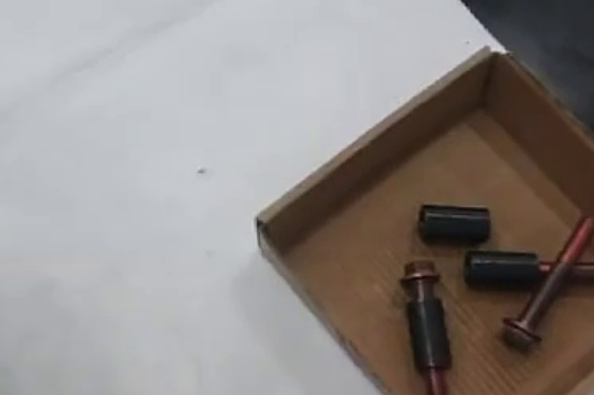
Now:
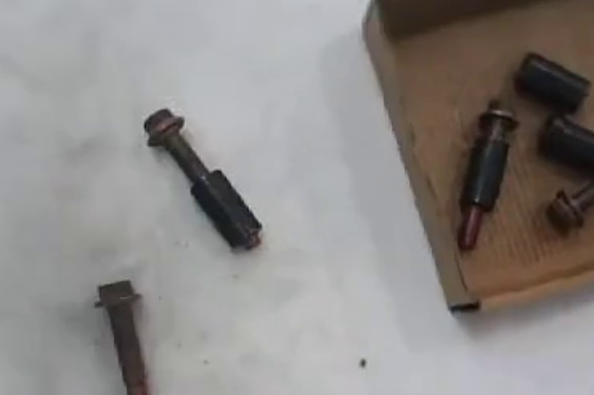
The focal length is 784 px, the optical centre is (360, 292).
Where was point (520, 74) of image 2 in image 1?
[422, 226]
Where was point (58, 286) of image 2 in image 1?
out of view
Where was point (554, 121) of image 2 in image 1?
[472, 258]
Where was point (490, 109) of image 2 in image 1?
[408, 274]
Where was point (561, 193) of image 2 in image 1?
[507, 320]
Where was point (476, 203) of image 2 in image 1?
[431, 366]
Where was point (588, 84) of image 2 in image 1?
[487, 211]
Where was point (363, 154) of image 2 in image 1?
[307, 366]
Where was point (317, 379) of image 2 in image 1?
out of view
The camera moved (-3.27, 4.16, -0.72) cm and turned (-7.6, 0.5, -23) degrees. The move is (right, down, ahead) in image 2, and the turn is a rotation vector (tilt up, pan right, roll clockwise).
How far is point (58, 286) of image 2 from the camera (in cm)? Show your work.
Match in image 1: out of view, so can't triangulate
Depth by eye ≈ 35.6 cm
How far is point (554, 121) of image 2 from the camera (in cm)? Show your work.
Match in image 1: (472, 258)
Lens distortion: small
Without the rotation = (472, 258) rotated by (7.6, -0.5, 23) degrees = (492, 201)
Disparity in y = 201 - 121 = 80 px
Pixels from centre = 201 - 292 = -91 px
Depth = (focal length * move down - pixels from centre * move ahead) / disparity = (784 * 4.16 - (-91) * (-0.72)) / 80 = (3261.44 - 65.52) / 80 = 3195.92 / 80 = 39.9 cm
